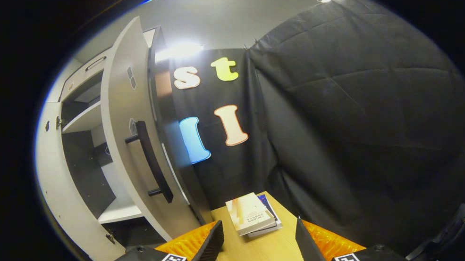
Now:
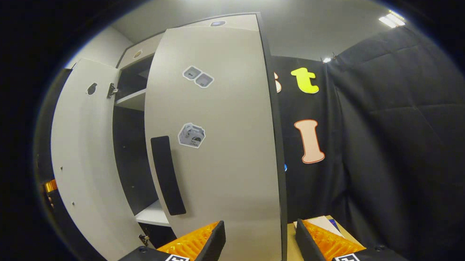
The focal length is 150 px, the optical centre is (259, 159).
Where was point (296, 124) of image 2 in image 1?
[215, 111]
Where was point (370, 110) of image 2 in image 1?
[287, 87]
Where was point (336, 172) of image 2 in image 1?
[265, 149]
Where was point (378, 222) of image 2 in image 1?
[316, 191]
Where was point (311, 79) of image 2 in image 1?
[231, 67]
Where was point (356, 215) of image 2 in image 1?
[295, 187]
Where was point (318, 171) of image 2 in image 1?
[246, 151]
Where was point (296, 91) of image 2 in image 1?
[215, 81]
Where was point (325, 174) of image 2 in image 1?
[254, 152]
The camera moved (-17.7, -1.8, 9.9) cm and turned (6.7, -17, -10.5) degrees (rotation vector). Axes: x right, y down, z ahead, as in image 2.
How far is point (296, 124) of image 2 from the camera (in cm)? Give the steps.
Same point in image 1: (215, 111)
Lens distortion: too large to triangulate
Estimated depth ~ 93.0 cm
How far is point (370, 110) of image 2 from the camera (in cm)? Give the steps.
Same point in image 1: (287, 87)
Lens distortion: too large to triangulate
Estimated depth ~ 67.6 cm
